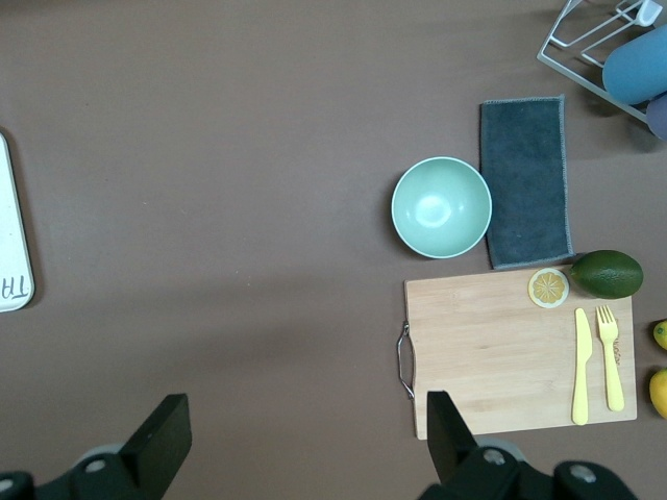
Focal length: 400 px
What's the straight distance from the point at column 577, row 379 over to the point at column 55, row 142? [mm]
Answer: 825 millimetres
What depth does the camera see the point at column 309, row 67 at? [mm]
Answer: 567 millimetres
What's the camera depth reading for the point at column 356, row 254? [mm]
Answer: 583 millimetres
